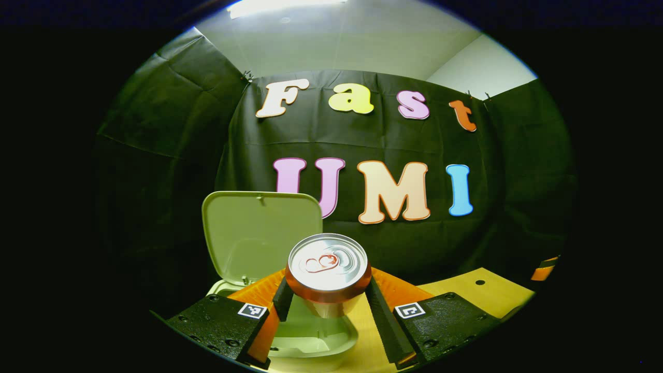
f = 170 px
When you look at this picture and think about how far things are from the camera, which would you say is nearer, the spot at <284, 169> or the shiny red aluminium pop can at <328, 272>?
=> The shiny red aluminium pop can at <328, 272> is nearer.
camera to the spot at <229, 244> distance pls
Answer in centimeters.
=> Around 20.8 cm.
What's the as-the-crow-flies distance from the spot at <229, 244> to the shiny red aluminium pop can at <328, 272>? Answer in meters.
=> Around 0.197 m, point to point.
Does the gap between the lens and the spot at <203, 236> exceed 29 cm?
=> yes
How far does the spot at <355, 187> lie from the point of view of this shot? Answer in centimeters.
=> It's roughly 66.9 cm from the lens.
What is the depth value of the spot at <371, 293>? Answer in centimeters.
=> About 9.4 cm from the camera.
